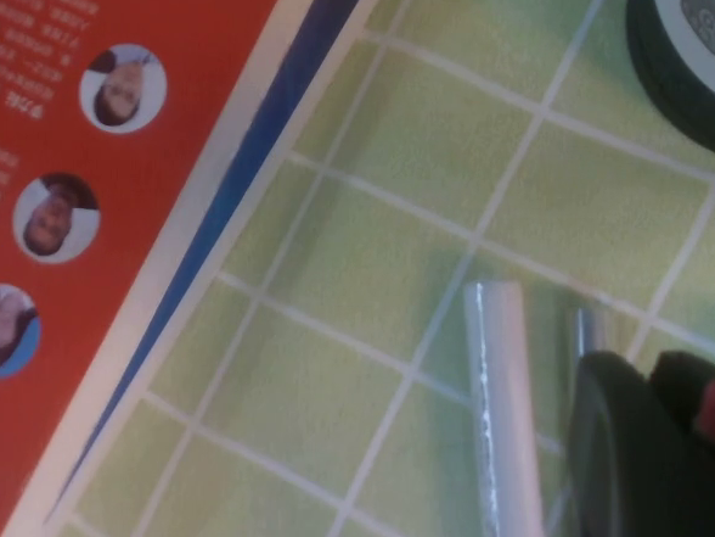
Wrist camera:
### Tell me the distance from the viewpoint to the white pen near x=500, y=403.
18 centimeters

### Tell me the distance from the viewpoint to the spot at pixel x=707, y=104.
17 centimeters

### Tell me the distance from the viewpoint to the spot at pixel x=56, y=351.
19 centimeters

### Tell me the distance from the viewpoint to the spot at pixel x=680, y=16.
16 centimeters

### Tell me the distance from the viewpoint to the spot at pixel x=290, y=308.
21 centimeters

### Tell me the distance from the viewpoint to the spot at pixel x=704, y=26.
15 centimeters

